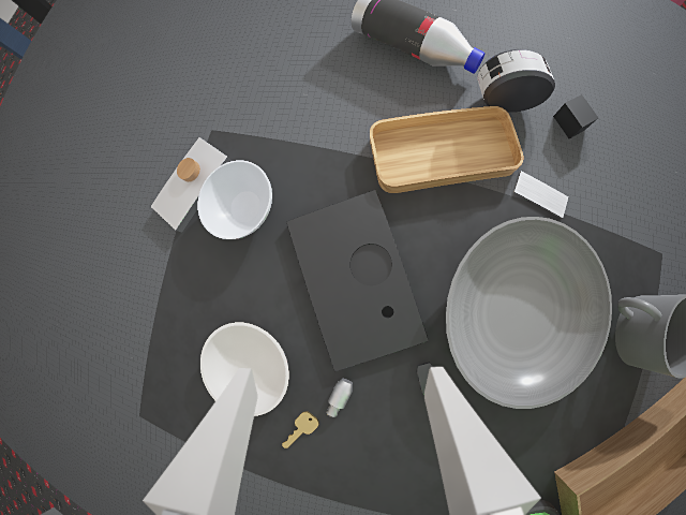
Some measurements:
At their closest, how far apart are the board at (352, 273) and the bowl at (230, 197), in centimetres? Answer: Approximately 2 cm
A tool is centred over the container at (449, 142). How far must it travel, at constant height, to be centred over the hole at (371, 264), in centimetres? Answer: Approximately 15 cm
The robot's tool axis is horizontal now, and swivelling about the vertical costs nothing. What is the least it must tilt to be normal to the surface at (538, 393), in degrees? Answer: Approximately 34 deg
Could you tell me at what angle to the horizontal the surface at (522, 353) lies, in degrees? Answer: Approximately 4 deg
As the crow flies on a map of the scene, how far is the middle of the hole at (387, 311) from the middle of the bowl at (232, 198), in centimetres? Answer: Approximately 19 cm
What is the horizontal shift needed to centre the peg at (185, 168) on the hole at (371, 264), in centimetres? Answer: Approximately 24 cm
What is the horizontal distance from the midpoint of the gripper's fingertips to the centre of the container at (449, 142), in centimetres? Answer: Approximately 21 cm
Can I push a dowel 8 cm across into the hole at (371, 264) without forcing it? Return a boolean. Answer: False
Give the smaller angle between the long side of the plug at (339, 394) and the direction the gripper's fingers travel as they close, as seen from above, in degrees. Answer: Approximately 66 deg
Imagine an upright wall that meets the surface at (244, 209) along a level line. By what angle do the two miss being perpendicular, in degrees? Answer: Approximately 0 deg
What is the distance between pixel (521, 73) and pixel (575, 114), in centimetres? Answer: Approximately 10 cm
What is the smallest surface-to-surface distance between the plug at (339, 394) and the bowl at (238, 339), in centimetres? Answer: Approximately 4 cm
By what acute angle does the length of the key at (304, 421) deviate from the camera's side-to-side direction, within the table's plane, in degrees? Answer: Approximately 50 deg
